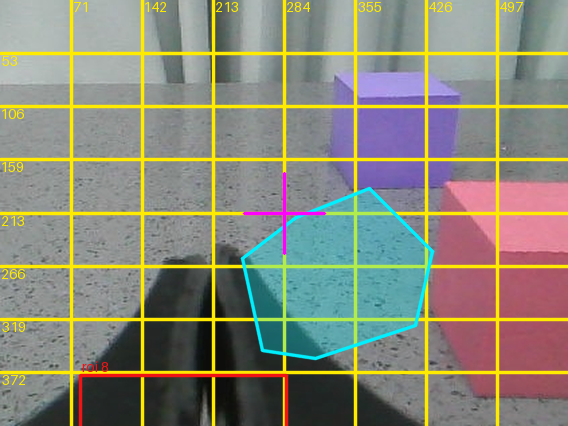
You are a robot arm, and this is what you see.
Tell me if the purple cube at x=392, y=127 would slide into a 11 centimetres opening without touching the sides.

yes

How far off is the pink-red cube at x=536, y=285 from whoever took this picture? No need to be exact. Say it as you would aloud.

twenty-two centimetres

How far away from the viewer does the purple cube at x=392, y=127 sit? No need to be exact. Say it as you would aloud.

thirty-nine centimetres

